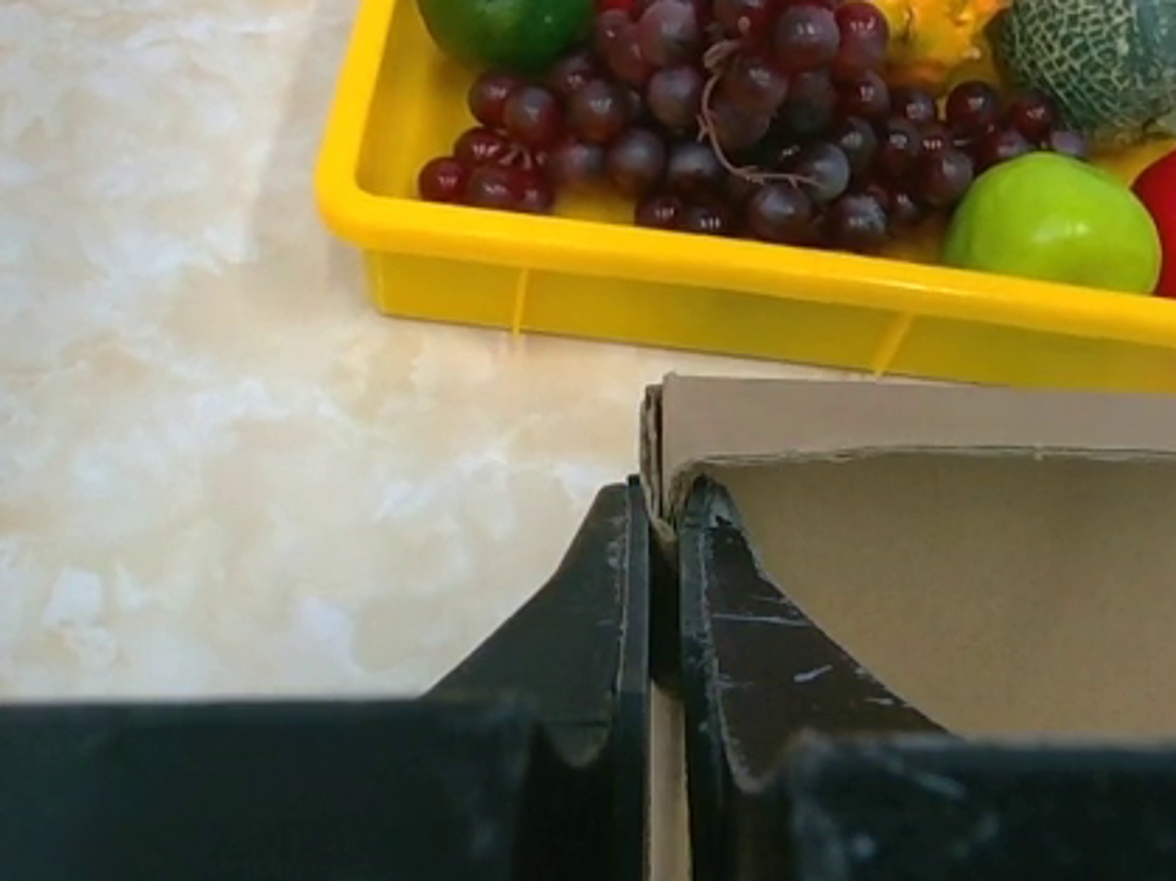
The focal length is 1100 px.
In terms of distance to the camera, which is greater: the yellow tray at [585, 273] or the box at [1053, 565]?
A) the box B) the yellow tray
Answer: B
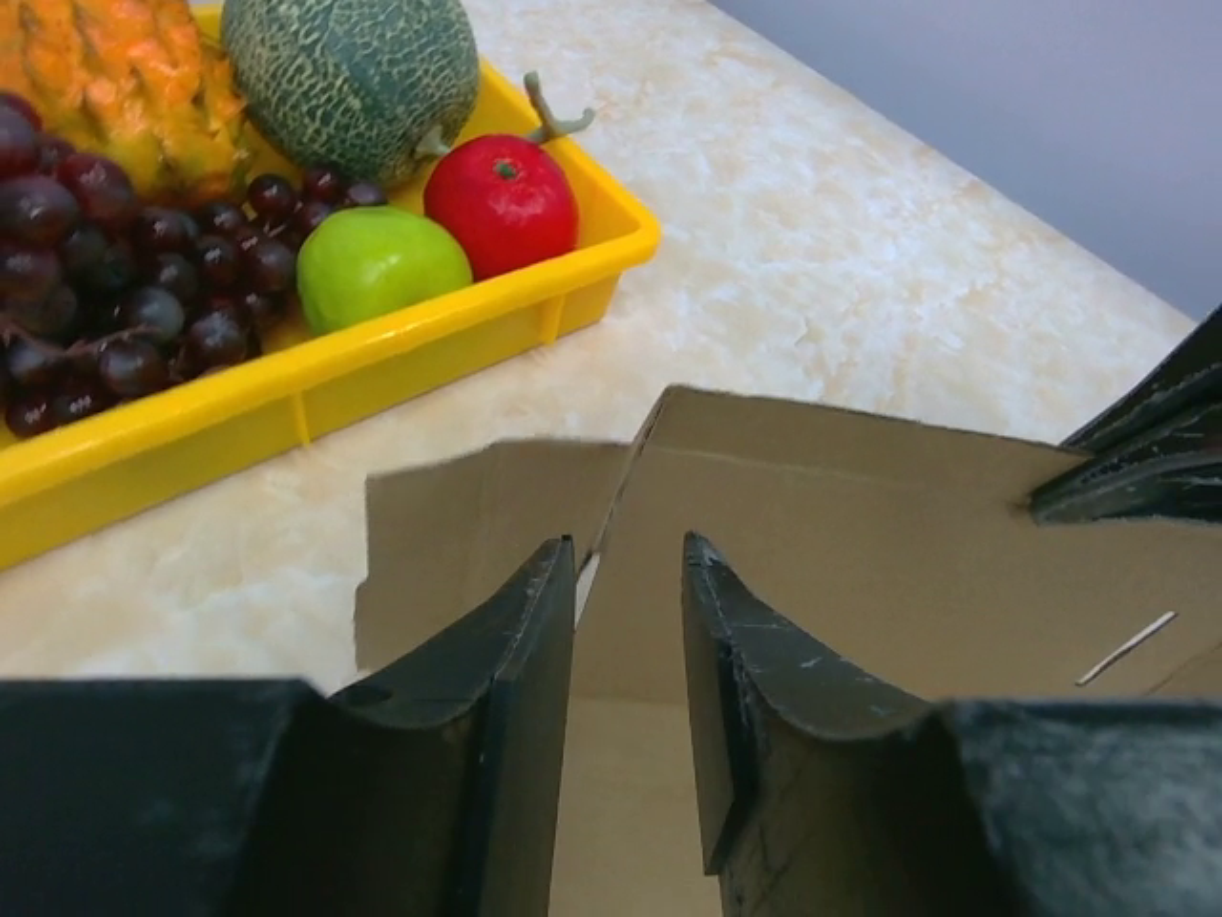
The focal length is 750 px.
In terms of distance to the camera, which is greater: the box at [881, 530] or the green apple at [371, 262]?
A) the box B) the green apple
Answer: B
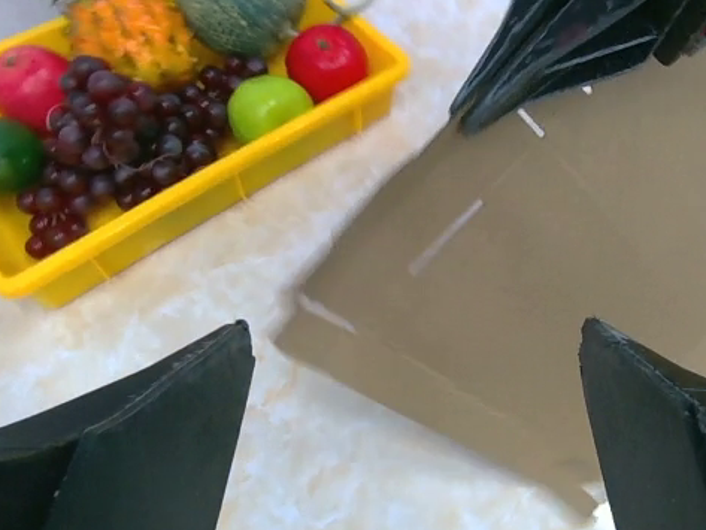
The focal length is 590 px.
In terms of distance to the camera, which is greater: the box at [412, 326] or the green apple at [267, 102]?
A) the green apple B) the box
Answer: A
